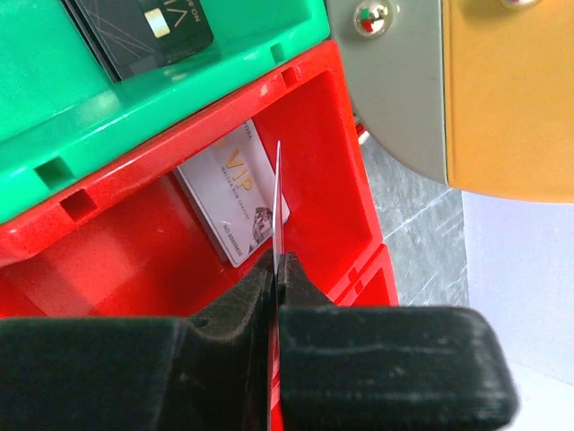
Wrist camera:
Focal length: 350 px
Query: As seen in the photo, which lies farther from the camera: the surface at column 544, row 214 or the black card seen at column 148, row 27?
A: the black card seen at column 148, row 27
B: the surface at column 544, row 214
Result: B
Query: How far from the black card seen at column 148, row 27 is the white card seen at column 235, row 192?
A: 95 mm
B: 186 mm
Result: A
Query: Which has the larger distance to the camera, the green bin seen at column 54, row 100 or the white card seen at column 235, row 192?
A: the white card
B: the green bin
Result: A
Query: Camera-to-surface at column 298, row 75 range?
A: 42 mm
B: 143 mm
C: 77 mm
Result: B
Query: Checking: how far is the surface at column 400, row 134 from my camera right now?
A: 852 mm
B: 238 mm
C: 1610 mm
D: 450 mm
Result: B
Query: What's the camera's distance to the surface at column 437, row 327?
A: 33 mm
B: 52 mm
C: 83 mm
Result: A
